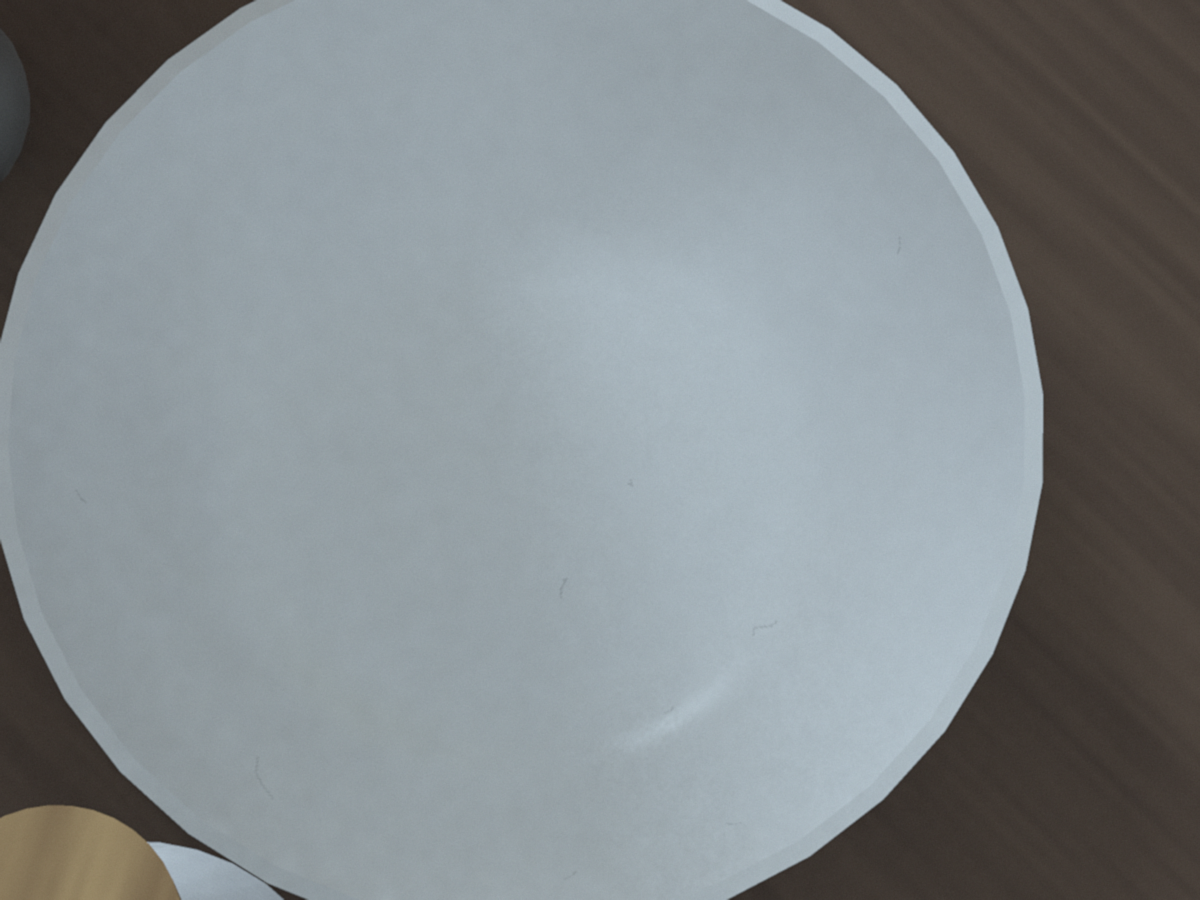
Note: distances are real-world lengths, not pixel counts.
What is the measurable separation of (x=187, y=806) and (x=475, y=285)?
114 mm

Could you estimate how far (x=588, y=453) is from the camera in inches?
30.79

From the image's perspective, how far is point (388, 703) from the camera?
2.523 feet

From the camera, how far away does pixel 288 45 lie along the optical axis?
773mm

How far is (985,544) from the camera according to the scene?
748 mm

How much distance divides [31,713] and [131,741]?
44 mm

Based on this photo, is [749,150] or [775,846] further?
[749,150]

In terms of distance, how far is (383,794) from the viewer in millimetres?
756

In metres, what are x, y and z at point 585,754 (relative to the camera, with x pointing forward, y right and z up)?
(0.765, -0.002, -0.051)

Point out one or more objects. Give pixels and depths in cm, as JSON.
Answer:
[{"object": "bowl", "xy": [517, 443], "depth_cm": 78.2}]

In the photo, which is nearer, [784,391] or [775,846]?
[775,846]

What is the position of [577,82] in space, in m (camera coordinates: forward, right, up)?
(0.786, -0.004, 0.063)

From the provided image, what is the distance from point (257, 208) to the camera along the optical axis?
78.3 cm

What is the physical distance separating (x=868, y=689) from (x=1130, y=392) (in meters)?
0.078

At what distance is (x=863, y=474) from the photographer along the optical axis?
0.774m

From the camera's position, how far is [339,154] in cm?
78.6

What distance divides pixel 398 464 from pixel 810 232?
0.080m
